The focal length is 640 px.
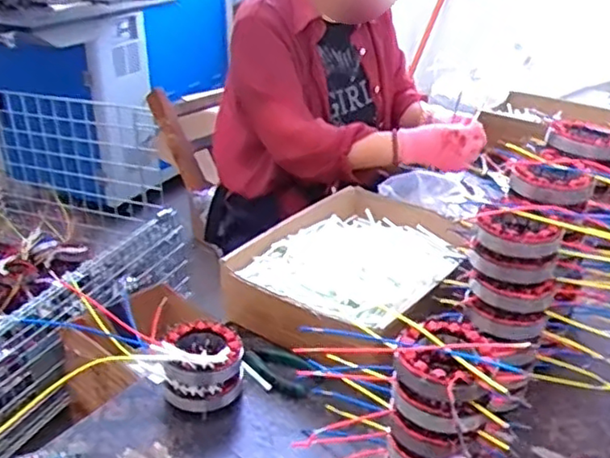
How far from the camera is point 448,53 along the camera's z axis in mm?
1875

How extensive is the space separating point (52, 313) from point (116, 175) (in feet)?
1.756

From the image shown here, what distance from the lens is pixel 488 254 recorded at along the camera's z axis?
647 millimetres

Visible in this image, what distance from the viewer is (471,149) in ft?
3.433

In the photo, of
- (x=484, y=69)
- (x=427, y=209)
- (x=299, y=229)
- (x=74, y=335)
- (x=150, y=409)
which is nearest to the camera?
(x=150, y=409)

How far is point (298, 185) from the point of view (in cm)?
129.5

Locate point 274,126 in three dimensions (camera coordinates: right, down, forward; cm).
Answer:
(-5.5, -18.5, 116.4)

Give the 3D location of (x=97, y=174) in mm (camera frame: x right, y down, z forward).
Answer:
(-551, -145, 1708)

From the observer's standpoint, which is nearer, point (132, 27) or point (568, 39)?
point (568, 39)

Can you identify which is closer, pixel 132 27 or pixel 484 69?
pixel 484 69

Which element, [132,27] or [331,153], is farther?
[132,27]

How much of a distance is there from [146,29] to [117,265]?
0.950 m

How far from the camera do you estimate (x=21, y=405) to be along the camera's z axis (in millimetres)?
1211

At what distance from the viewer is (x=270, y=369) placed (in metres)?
0.772

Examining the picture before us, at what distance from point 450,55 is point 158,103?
88.8 centimetres

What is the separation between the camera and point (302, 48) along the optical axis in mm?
1123

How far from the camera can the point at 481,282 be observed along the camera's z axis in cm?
66.2

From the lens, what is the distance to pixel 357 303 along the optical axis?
29.67 inches

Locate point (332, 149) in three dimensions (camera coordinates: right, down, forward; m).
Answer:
(0.044, -0.131, 1.054)

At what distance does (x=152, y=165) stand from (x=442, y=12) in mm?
1073

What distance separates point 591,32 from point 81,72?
5.063 feet

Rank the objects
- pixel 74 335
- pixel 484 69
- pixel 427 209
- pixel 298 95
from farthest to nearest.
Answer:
pixel 484 69 → pixel 74 335 → pixel 298 95 → pixel 427 209

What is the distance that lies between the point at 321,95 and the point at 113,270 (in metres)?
0.643
